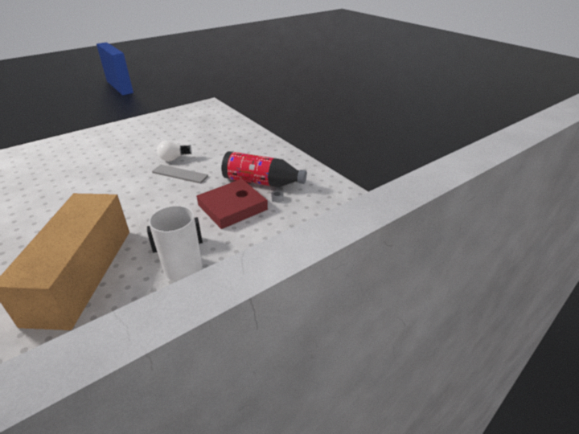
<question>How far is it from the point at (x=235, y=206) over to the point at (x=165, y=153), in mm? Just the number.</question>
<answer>285</answer>
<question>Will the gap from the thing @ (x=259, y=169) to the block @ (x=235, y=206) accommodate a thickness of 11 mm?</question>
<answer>no</answer>
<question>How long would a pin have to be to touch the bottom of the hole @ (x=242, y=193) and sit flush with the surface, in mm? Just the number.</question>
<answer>12</answer>
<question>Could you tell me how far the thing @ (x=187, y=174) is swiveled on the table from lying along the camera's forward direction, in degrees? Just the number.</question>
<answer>69</answer>
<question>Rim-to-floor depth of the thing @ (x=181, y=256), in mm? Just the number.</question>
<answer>102</answer>
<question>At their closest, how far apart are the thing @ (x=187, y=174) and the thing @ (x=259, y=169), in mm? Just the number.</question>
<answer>45</answer>
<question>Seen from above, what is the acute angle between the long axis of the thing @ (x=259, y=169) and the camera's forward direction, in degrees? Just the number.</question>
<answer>72</answer>
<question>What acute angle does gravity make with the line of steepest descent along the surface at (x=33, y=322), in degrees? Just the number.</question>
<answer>0</answer>
